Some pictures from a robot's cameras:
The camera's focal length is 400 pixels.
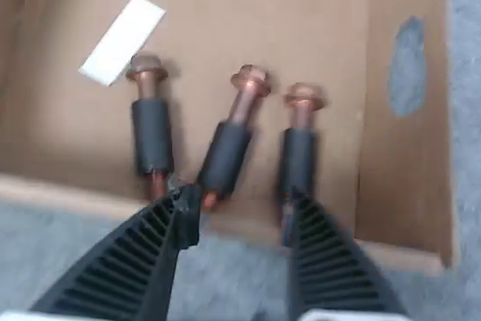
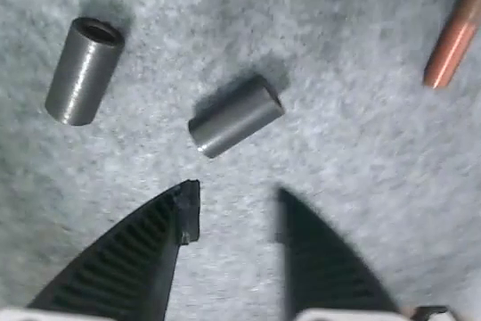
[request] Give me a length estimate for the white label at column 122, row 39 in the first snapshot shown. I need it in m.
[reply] 0.053 m
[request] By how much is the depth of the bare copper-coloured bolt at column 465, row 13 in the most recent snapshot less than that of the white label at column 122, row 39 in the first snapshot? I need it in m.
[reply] 0.071 m
